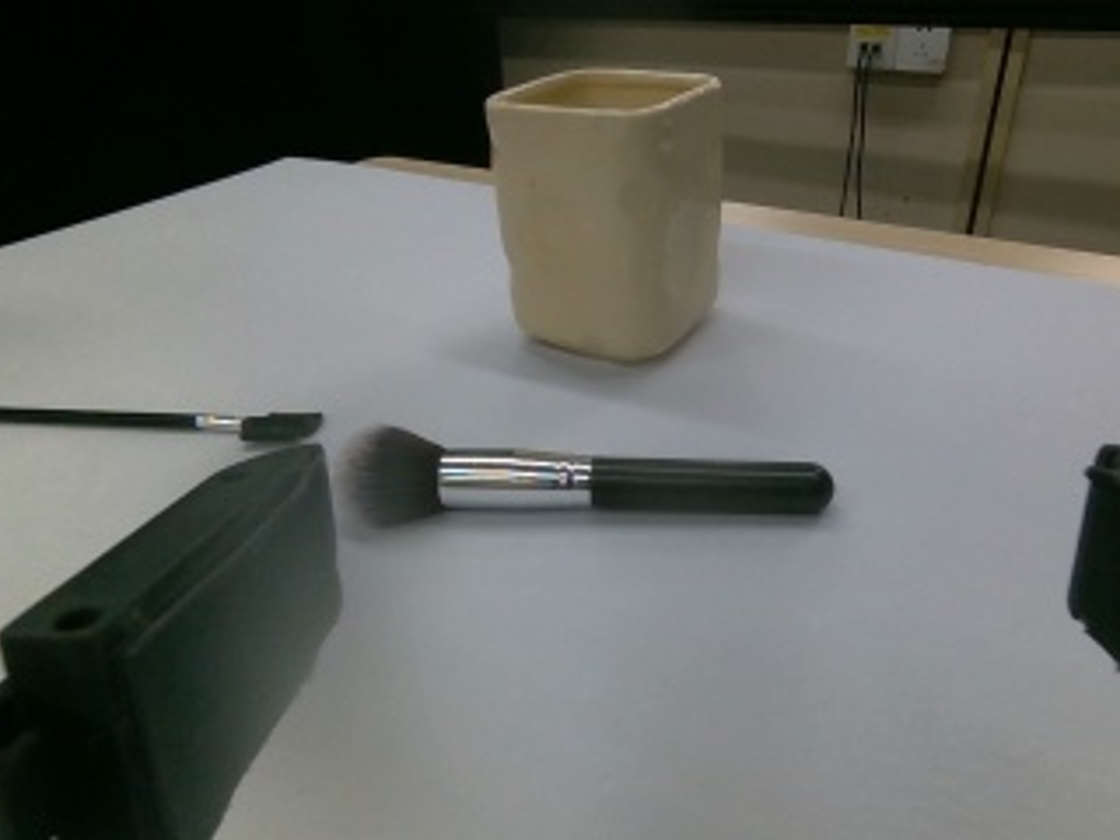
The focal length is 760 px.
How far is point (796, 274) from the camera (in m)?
0.412
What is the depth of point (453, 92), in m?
1.306
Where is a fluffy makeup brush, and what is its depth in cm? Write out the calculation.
Position in the image: (414, 481)
Edges: (351, 476), (827, 476)
Apparent size = 827 − 351 = 476 px
Physical size ≈ 15.4 cm
Distance = focal length × physical size ÷ apparent size = 760 × 15.4 ÷ 476 = 24.6 cm
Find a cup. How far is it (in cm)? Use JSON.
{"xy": [603, 134], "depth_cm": 27.9}
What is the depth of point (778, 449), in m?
0.280
